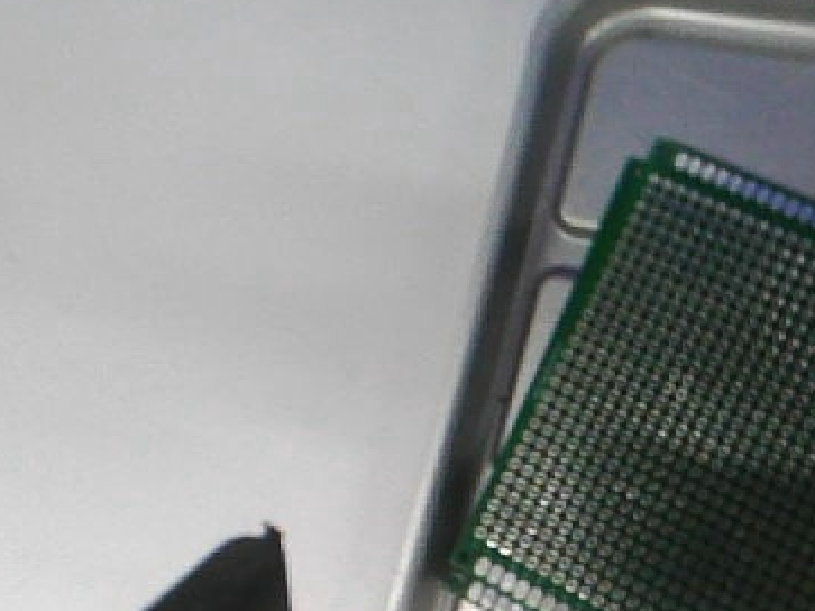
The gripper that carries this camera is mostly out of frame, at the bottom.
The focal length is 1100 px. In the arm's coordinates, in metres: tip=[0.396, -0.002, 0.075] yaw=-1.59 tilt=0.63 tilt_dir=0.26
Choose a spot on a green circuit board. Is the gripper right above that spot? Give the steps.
Green circuit board: pixel (726, 430)
Where the gripper would land: (678, 596)
Error right in the image ≈ 0.008 m
Error up in the image ≈ 0.026 m
Image right, in the arm's axes = (cos(yaw), sin(yaw)) = (cos(-1.59), sin(-1.59)) = (-0.019, -1.000)
Image up, in the arm's axes = (-sin(yaw), cos(yaw)) = (1.000, -0.019)
Move = error right × image right + error up × image up = 0.008 × (-0.019, -1.000) + 0.026 × (1.000, -0.019) = (0.026, -0.008) m
Target = tip + move = (0.396, -0.002) + (0.026, -0.008) = (0.422, -0.010) m
Length of the move = √(0.026² + (-0.008)²) = 0.027 m
Lined up (within 0.02 m)? 0.027 ≥ 0.02, so no
